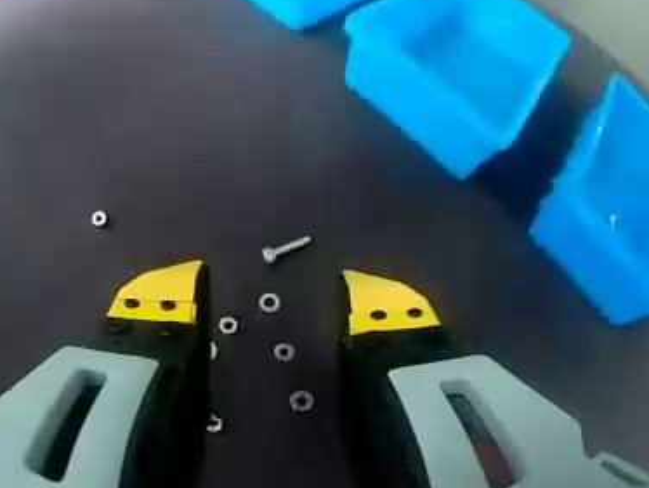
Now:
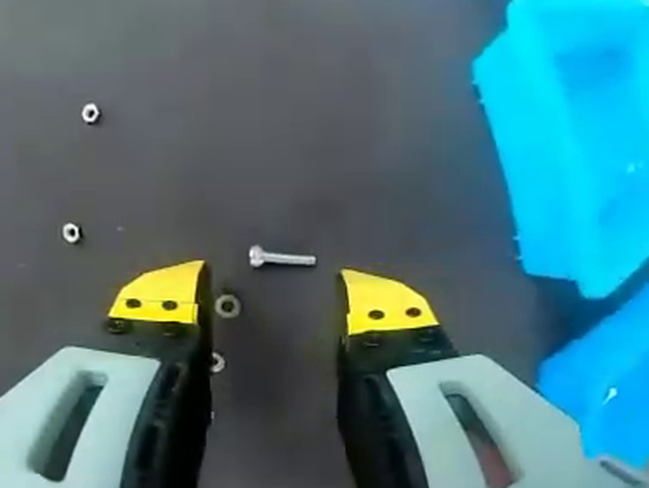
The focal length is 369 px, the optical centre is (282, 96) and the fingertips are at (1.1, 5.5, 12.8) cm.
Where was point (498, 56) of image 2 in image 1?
[357, 60]
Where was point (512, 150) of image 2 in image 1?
[399, 111]
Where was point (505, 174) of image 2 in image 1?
[406, 131]
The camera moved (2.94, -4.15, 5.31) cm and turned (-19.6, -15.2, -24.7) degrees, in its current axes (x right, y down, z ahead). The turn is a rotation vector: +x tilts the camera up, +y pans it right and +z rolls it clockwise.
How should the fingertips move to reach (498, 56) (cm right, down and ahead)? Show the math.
Same point in image 1: (357, 60)
Lens distortion: too large to triangulate
Depth: about 14.1 cm
Right of the camera: about 9.5 cm
Down from the camera: about -1.8 cm
From the fingertips = (right, down, depth) - fingertips = (9.5, -1.8, 14.1) - (1.1, 5.5, 12.8) = (8.4, -7.3, 1.3) cm
Between the fingers? no
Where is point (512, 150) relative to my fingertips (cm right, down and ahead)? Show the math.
Same point in image 1: (399, 111)
Lens distortion: large, but it mostly cancels out here
Without the rotation = (399, 111) rotated by (19.6, 15.2, 24.7) degrees = (530, 58)
Shift in y = 58 - 150 = -92 px
Pixels from centre = 58 - 96 = -38 px
Depth = (focal length * move down - pixels from centre * move ahead) / shift = (369 * (-4.15) - (-38) * 5.31) / (-92) = (-1531.35 - (-201.78)) / (-92) = -1329.57 / (-92) = 14.5 cm
Right of the camera: about 10.6 cm
Down from the camera: about 2.5 cm
From the fingertips = (right, down, depth) - fingertips = (10.6, 2.5, 14.5) - (1.1, 5.5, 12.8) = (9.5, -3.0, 1.7) cm
Between the fingers? no
